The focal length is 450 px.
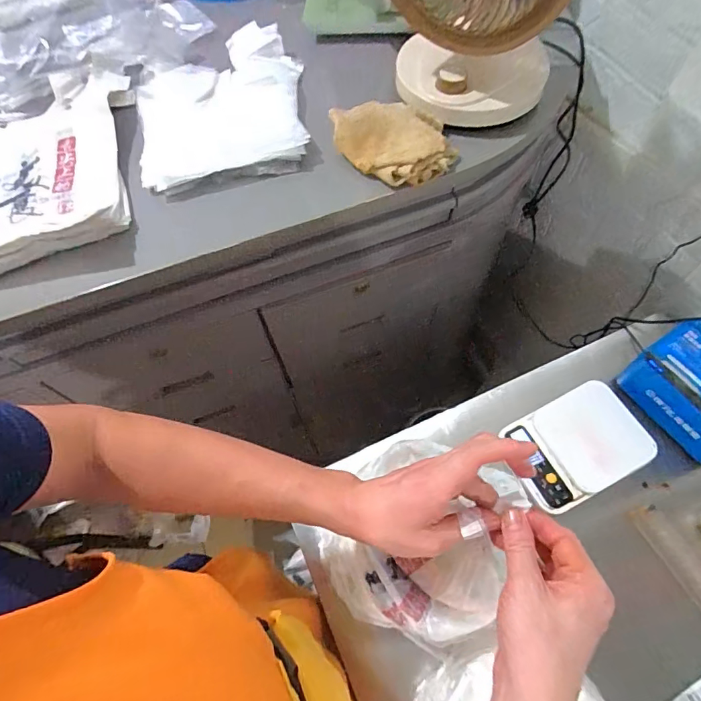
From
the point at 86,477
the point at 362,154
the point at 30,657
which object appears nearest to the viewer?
the point at 30,657

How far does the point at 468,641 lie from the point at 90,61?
3.039ft

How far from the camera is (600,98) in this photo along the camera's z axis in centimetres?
75.6

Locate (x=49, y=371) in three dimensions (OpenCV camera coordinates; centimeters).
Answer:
(-39.4, 2.8, 59.2)

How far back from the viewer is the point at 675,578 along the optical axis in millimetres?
594

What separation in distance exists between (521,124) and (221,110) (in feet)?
1.345

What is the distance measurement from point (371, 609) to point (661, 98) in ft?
2.621

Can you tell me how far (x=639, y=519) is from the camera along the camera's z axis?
62.2 centimetres

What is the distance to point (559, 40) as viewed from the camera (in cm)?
63.0

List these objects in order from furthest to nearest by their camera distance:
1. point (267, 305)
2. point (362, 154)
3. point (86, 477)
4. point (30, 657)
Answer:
point (267, 305) > point (362, 154) > point (86, 477) > point (30, 657)

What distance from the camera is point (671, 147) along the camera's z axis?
2.201ft

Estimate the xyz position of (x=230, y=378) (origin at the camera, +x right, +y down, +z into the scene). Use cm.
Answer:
(-20.0, 4.6, 75.3)

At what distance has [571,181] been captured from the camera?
2.932 ft

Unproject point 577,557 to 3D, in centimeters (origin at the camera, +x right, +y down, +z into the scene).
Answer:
(17.2, 15.7, 34.4)

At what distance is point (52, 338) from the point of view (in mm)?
557

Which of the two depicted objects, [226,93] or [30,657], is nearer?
[30,657]

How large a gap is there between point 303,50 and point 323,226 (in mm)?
332

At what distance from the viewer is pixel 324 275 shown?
642 millimetres

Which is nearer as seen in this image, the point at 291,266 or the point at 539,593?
the point at 539,593

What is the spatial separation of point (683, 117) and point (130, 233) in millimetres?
752

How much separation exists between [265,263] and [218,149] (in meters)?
0.178

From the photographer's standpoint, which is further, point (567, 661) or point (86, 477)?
point (86, 477)

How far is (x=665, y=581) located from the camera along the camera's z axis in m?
0.599
